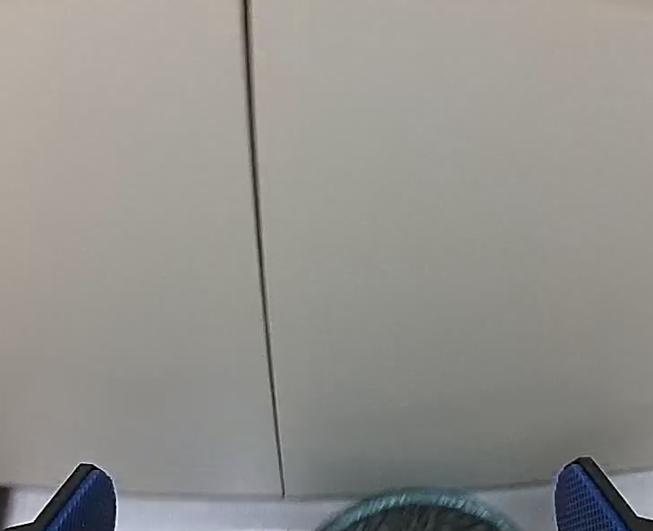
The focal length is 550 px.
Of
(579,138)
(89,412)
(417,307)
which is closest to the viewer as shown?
(579,138)

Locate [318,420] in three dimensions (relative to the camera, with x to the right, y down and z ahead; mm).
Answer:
(-7, 132, 457)

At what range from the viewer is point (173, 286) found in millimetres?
302

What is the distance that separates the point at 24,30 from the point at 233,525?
2.344 feet

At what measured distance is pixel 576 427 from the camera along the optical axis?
504 millimetres

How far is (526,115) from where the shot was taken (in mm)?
216

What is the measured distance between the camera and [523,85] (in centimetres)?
20.4

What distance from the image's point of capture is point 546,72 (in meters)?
0.20

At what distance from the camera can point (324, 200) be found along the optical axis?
254 mm

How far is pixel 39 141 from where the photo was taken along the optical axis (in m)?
0.21

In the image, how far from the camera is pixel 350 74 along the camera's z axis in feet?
0.66

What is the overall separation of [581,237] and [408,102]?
13.2cm

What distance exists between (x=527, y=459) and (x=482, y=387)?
23.2 centimetres

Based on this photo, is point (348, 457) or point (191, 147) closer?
point (191, 147)

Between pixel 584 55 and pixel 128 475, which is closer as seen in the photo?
pixel 584 55

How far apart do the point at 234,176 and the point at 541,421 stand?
39.6cm

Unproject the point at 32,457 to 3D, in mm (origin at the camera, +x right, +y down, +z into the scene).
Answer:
(-338, 210, 537)

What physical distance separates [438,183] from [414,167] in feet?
0.05

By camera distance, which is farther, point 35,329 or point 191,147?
point 35,329

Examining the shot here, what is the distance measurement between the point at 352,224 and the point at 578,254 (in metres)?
0.13

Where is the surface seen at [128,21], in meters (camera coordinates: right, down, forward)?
(-0.071, -0.090, 0.176)

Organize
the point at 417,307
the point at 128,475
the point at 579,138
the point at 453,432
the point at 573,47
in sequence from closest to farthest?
the point at 573,47
the point at 579,138
the point at 417,307
the point at 453,432
the point at 128,475

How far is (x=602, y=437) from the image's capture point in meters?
0.54
